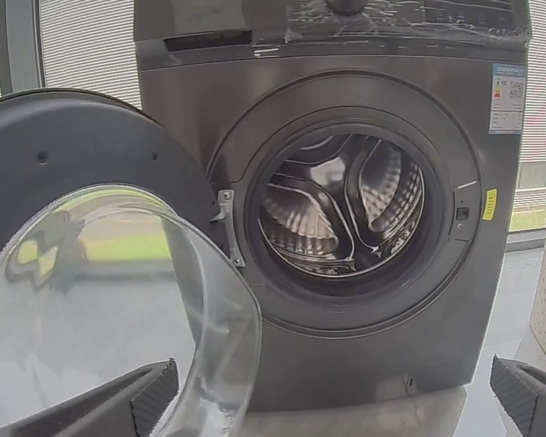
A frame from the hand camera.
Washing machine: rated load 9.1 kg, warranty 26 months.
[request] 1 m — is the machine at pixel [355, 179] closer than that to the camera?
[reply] Yes.
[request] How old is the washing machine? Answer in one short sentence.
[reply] The photo can't tell me how old it is.
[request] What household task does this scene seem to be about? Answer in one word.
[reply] laundry
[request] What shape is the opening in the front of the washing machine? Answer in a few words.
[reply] round
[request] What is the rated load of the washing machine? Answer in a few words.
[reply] 9.1 kg
